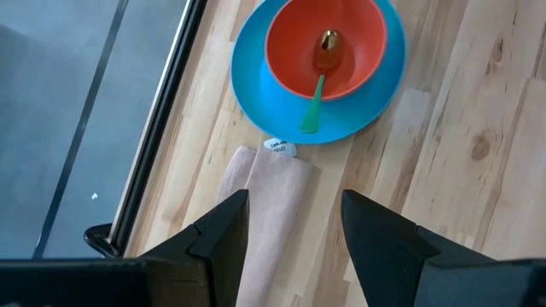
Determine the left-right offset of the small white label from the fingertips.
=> 0.2 inches left
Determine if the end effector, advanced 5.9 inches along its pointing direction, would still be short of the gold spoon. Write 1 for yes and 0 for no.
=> 1
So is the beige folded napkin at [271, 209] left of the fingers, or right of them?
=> Left
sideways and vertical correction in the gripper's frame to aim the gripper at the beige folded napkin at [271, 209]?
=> 0.6 inches left / 6.3 inches down
